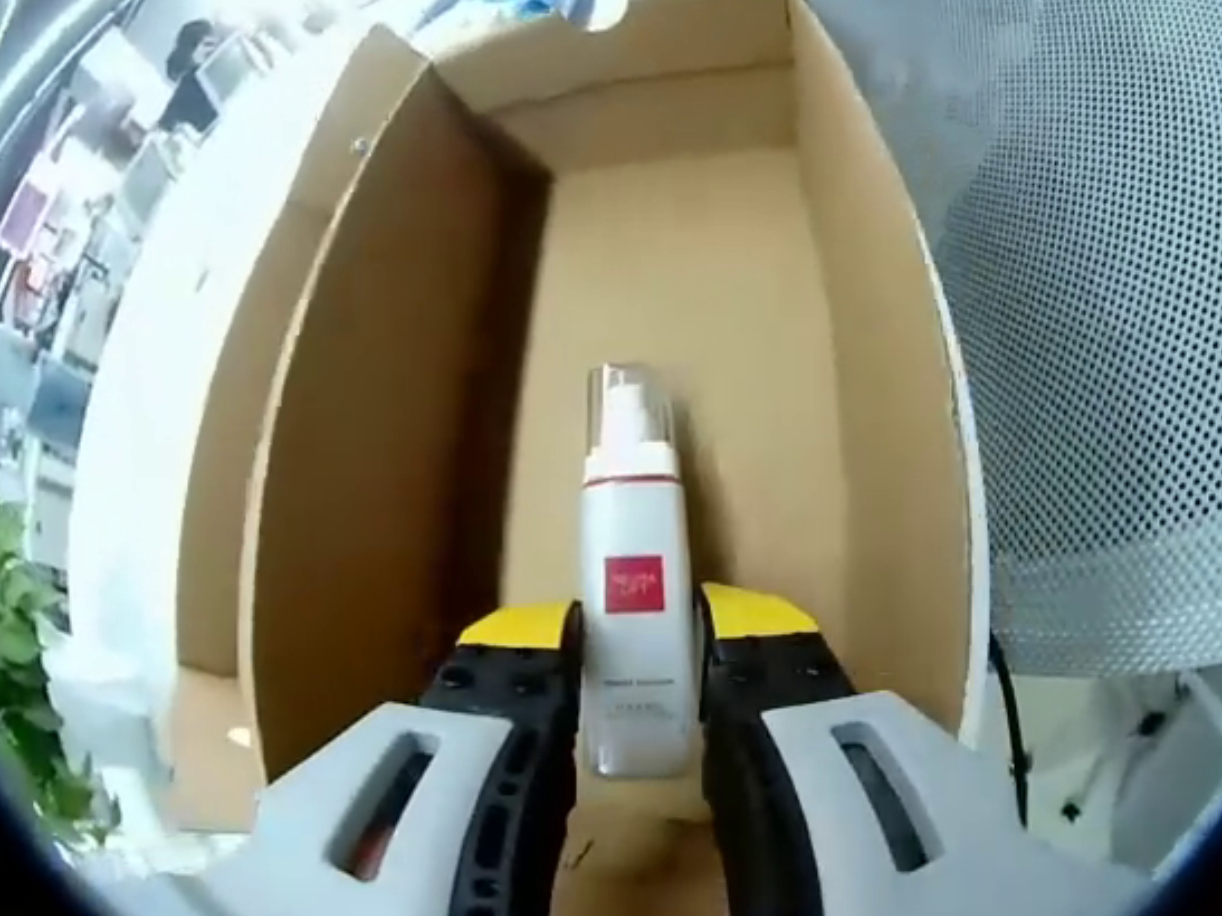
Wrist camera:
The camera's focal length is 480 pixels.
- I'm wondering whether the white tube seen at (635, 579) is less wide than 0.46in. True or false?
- false
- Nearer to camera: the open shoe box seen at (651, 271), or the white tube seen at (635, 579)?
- the white tube
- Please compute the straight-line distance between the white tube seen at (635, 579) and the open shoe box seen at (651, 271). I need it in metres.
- about 0.127m
